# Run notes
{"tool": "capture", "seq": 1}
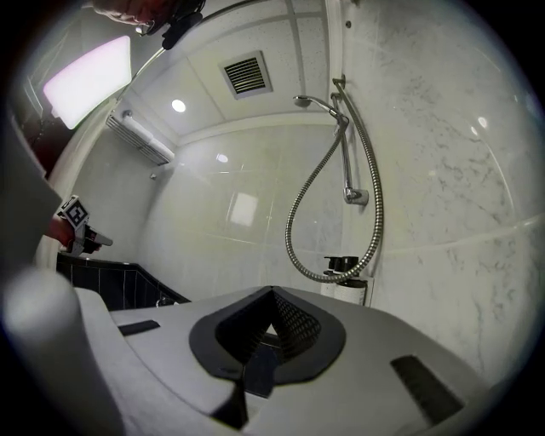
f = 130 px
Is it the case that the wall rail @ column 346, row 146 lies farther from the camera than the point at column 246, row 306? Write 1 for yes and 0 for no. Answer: 1
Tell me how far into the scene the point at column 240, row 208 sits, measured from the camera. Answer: 66.3cm.
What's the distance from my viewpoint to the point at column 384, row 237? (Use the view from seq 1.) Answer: 20.0cm.
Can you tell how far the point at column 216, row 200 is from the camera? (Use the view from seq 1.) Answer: 71.5cm.
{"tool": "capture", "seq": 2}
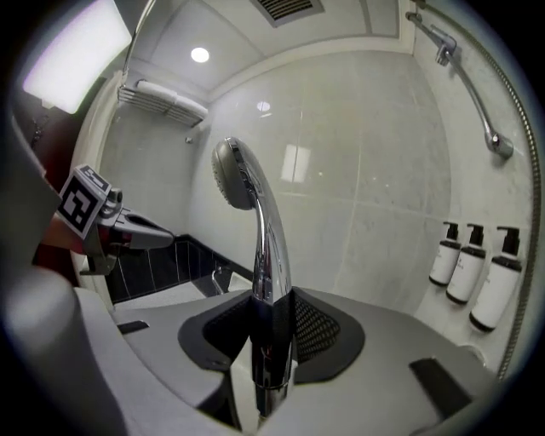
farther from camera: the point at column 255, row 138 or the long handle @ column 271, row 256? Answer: The point at column 255, row 138.
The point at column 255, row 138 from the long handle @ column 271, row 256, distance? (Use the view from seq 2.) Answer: 66.3cm.
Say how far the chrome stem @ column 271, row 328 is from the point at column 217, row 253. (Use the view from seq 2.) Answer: 79.3cm.
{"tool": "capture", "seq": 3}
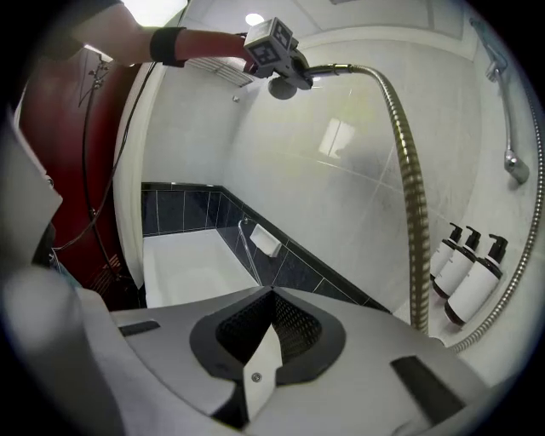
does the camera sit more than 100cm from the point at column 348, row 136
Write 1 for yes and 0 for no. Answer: 0
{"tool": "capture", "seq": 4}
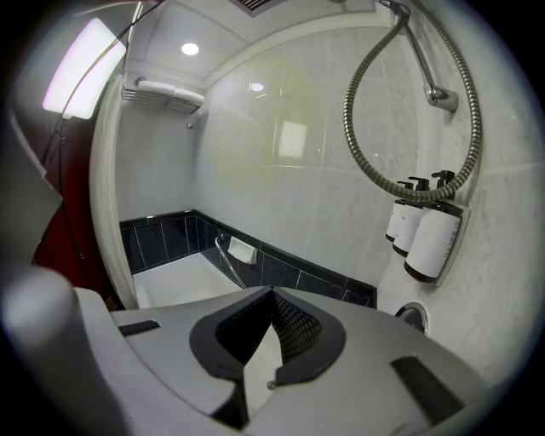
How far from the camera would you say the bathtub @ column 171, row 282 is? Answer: 87.3cm.
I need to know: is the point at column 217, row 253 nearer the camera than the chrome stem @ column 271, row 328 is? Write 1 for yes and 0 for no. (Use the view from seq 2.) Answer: 0
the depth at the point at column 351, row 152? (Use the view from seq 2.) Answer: 36.7cm.
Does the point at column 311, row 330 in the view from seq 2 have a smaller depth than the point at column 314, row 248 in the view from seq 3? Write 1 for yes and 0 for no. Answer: 1
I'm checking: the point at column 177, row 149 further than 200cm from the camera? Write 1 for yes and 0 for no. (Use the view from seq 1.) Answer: 0
